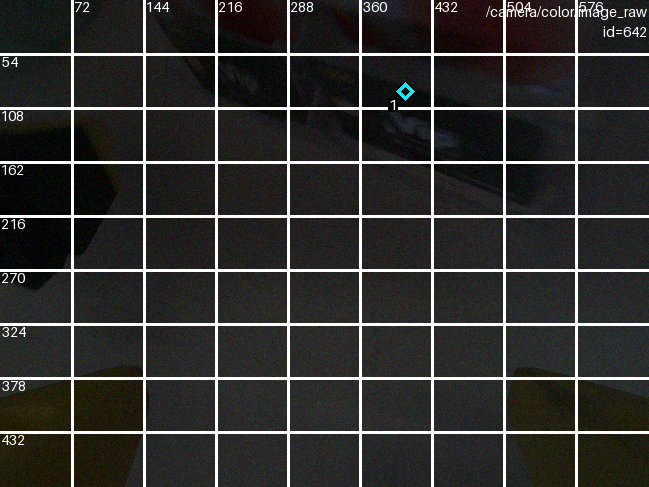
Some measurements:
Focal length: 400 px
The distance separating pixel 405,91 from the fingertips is 90 mm.
